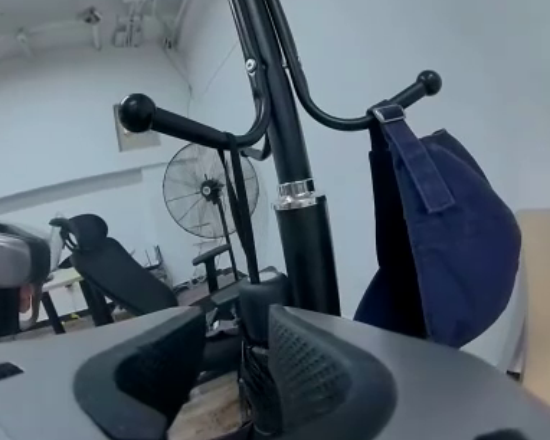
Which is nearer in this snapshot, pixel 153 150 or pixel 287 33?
pixel 287 33

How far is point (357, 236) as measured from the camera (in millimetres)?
1175

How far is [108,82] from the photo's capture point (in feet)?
5.822

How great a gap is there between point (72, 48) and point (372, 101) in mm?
3197

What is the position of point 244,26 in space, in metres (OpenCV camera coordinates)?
(-0.023, -0.188, 0.166)

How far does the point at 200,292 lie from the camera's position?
2285mm

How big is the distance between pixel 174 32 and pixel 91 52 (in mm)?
1093

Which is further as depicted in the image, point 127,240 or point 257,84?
point 127,240

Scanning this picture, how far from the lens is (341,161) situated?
1.118 m

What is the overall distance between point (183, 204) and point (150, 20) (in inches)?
89.67

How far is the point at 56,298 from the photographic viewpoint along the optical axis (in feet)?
5.417

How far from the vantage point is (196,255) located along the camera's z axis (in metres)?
2.554

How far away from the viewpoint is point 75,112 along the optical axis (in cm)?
159.4

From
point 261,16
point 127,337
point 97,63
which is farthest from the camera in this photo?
point 97,63

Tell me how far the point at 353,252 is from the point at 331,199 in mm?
320

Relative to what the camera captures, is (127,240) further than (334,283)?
Yes

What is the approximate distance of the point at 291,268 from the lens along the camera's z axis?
0.209 metres

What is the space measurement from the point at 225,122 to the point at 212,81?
498mm

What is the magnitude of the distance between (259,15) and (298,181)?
0.562 feet

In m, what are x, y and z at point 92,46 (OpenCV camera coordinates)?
(-2.114, -2.095, 1.578)

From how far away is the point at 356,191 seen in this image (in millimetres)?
1107

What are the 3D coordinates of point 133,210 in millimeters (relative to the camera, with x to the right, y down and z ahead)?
(-1570, -83, 2111)

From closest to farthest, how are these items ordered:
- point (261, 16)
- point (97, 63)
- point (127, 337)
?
1. point (127, 337)
2. point (261, 16)
3. point (97, 63)
